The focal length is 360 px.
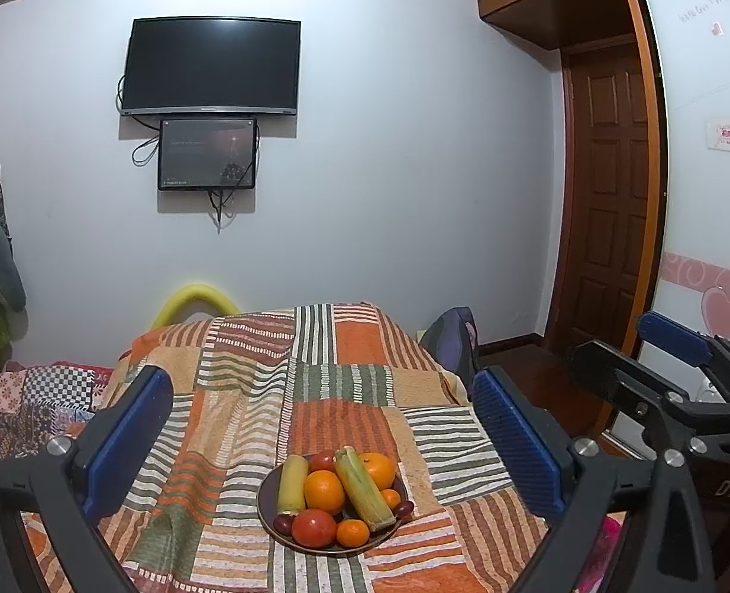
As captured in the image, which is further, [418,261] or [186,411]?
[418,261]

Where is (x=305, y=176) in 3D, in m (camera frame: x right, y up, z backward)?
(-0.249, 0.511, -1.476)

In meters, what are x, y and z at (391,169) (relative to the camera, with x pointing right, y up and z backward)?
(0.134, 0.588, -1.623)

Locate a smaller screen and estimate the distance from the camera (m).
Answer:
(208, 153), 1.221 m

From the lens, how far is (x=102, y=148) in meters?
1.094

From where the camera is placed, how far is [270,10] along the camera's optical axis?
1.180m

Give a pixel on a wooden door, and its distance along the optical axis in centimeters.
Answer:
(610,191), 169.9 centimeters

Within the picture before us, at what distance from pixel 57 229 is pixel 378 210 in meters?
1.463

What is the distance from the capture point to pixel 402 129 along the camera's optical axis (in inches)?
62.40

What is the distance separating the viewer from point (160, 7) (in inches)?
38.76

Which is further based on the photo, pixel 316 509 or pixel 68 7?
pixel 68 7

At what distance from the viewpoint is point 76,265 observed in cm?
117.7

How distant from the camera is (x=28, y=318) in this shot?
3.673 ft

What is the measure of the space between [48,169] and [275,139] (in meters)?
1.015

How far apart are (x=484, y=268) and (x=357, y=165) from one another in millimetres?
962

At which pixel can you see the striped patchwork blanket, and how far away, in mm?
(341, 386), 700 mm

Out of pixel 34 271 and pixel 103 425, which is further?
pixel 34 271

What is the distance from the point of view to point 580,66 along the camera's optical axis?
5.465 ft

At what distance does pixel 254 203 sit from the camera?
4.676ft

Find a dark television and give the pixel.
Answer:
(211,64)

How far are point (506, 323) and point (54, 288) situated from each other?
250.9 cm
